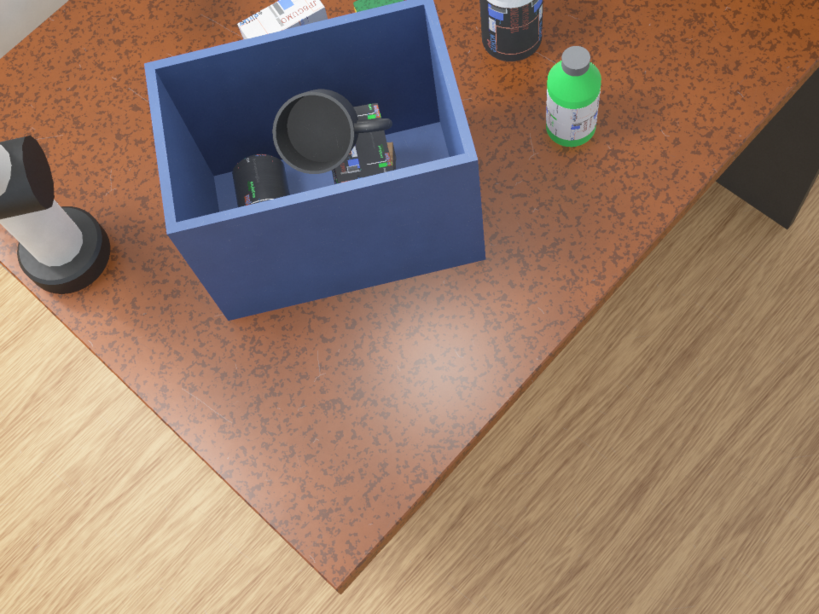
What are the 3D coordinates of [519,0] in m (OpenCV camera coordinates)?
(0.125, -0.346, 1.171)

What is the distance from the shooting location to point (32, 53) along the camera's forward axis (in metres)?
1.353

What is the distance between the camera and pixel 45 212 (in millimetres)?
1107

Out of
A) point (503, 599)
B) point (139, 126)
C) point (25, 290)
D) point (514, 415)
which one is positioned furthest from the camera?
point (25, 290)

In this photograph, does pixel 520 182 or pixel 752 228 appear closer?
pixel 520 182

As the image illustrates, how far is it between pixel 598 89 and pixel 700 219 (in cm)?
95.9

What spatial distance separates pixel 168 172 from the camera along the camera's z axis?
1001 mm

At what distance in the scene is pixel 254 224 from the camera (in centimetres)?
99.3

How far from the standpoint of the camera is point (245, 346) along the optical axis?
3.815 ft

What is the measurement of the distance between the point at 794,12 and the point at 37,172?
0.896 meters

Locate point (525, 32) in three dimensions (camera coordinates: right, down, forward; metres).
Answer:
(0.136, -0.322, 1.220)

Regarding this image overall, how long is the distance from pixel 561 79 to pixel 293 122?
0.293 m

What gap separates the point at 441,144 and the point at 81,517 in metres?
1.106

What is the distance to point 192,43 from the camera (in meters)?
1.333

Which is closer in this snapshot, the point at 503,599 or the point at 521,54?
the point at 521,54

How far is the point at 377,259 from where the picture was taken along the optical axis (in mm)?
1116

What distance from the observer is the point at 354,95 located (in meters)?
1.162

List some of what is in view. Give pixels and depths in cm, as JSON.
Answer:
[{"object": "bottle", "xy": [572, 98], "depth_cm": 113.1}]
